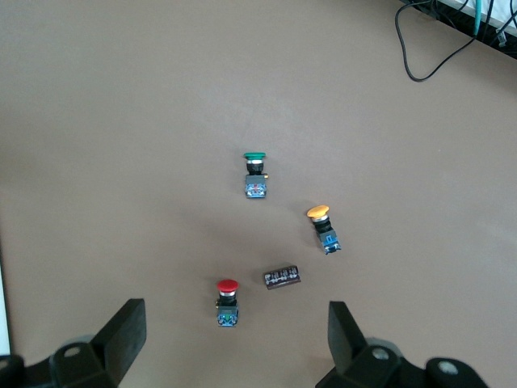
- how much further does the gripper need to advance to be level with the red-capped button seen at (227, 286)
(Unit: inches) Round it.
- 15 in along the approach axis.
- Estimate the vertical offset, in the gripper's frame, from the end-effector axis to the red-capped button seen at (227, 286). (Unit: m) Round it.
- Move the gripper 0.15 m down.
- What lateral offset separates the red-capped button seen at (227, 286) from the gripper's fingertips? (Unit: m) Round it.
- Roughly 0.04 m left.
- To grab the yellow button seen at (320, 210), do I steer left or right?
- The answer is right.
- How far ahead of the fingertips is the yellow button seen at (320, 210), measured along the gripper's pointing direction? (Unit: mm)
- 368 mm or so.
